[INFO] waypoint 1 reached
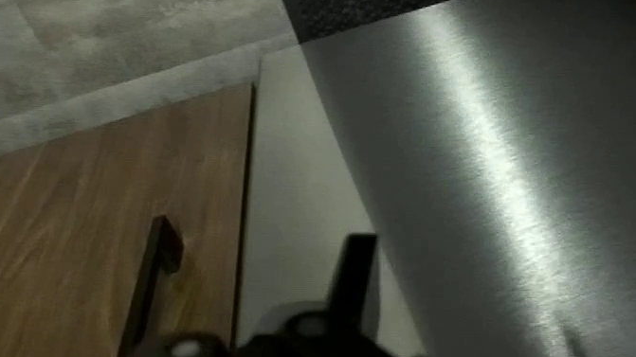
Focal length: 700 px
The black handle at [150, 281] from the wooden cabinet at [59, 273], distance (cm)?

Just about 14.6 cm.

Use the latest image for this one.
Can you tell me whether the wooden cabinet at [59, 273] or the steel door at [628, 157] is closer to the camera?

The steel door sits closer.

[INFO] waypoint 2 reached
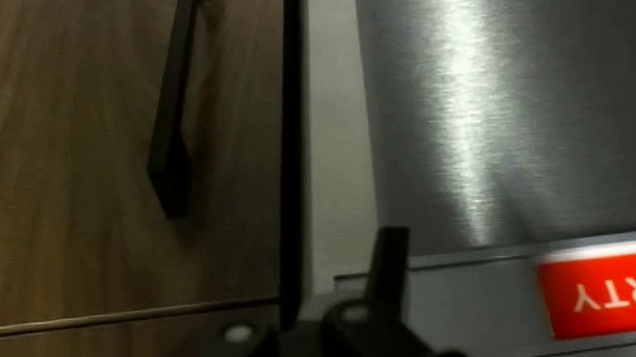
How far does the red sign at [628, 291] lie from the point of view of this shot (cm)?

I'd say 26.2 cm.

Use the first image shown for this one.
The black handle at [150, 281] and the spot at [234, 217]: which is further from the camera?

It's the spot at [234, 217].

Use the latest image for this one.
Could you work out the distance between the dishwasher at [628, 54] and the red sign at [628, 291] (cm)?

Straight line: 16.3 cm.

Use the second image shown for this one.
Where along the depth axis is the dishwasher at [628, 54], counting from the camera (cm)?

The depth is 36.7 cm.

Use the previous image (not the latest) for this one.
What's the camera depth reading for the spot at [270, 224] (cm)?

The depth is 52.3 cm.

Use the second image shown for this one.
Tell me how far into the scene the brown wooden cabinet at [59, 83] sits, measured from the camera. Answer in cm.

Maybe 43.3 cm.

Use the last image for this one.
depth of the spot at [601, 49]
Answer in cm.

Approximately 37.2 cm.

